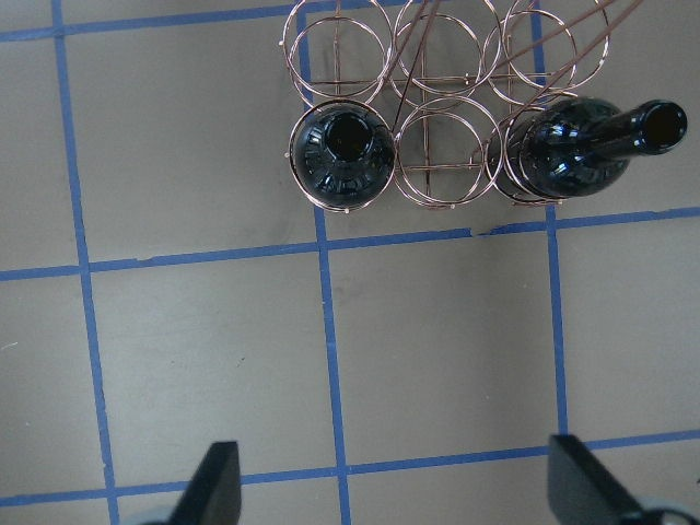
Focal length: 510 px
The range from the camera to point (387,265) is 52 centimeters.
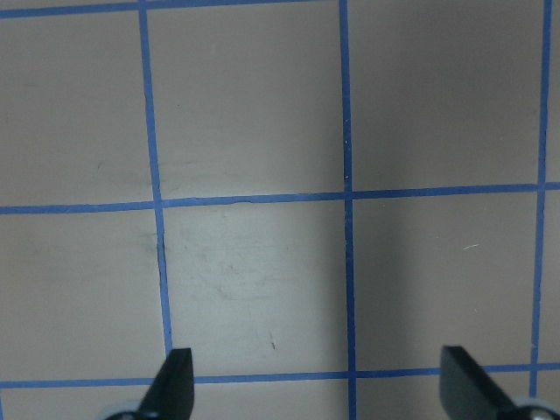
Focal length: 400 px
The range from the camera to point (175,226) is 52 centimeters.
